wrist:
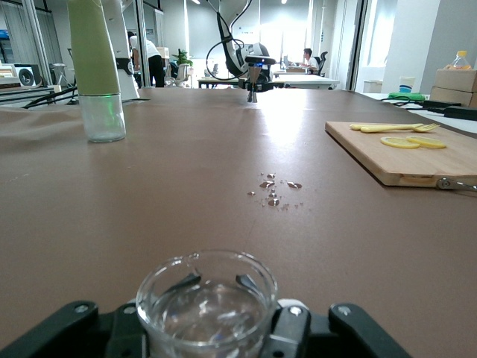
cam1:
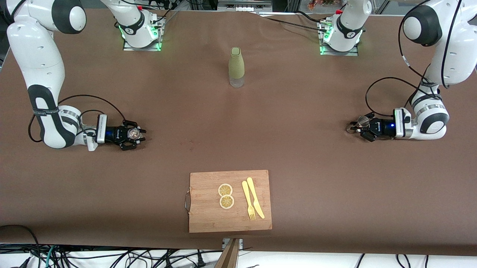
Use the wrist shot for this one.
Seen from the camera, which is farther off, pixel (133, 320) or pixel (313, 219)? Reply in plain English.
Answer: Pixel (313, 219) is further.
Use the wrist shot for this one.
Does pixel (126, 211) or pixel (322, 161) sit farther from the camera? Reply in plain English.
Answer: Pixel (322, 161) is deeper.
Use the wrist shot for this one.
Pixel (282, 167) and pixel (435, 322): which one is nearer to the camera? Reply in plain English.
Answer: Pretty sure it's pixel (435, 322).
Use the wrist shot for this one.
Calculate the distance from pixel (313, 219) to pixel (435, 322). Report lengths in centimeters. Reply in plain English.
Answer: About 12.7 cm, straight-line.
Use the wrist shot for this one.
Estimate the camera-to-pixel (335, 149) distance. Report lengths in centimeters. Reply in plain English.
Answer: Maybe 50.3 cm.
